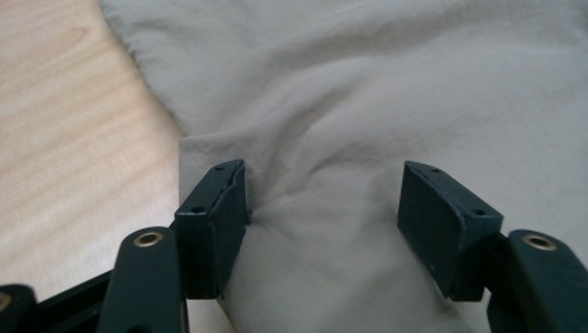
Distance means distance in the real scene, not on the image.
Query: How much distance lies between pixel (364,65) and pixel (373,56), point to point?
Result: ~0.9 cm.
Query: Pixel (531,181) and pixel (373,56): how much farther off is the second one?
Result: ~3.1 cm.
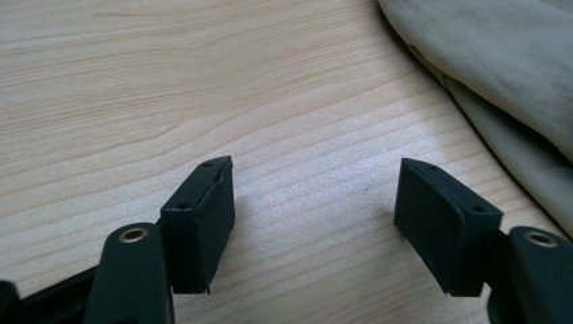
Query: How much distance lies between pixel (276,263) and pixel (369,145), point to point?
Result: ~6.2 cm.
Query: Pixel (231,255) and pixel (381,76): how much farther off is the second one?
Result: ~4.3 cm.
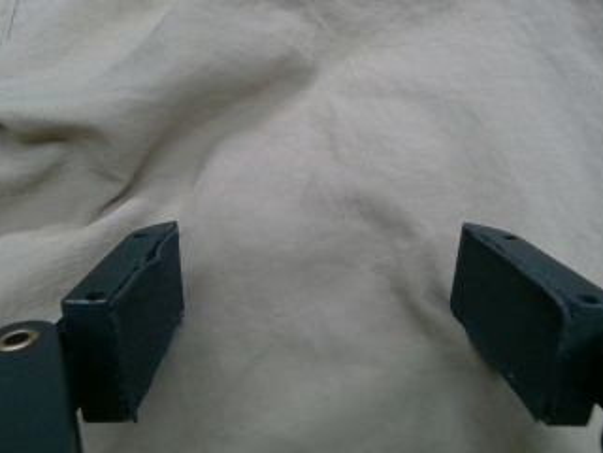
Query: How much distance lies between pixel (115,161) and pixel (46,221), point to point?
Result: ~2.6 cm.
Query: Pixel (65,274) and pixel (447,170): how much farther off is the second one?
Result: ~3.1 cm.
